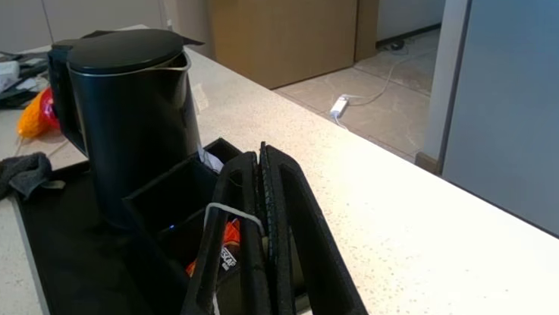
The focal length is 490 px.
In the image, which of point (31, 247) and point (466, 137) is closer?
point (31, 247)

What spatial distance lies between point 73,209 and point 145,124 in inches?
7.01

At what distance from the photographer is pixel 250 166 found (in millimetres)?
116

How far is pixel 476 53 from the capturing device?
1.592 meters

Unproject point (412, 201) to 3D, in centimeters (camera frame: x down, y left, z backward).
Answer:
(5.0, -14.4, -56.0)

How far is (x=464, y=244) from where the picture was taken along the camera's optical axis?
496 mm

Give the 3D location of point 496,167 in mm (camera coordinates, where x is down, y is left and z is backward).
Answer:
(35, -673, -1624)

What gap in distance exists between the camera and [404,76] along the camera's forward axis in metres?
2.785

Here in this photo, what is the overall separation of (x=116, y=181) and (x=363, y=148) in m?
0.328

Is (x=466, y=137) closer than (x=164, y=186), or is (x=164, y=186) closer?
(x=164, y=186)

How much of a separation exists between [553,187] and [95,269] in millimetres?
1385

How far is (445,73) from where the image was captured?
1.713 m

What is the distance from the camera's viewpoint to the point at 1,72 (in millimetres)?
903

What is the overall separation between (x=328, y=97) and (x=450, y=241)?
86.25 inches

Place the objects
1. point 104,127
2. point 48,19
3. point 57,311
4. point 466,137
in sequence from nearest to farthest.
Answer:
point 57,311
point 104,127
point 466,137
point 48,19

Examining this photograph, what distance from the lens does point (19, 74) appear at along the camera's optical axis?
36.83 inches

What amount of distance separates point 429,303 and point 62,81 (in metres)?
0.446

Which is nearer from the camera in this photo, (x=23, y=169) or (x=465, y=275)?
(x=465, y=275)

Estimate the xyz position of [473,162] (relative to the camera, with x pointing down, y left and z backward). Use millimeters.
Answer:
(19, -632, -1701)

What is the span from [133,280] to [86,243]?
3.49 inches

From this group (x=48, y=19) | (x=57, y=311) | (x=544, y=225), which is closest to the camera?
(x=57, y=311)

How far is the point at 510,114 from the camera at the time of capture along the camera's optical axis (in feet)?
5.059

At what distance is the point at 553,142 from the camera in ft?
4.749
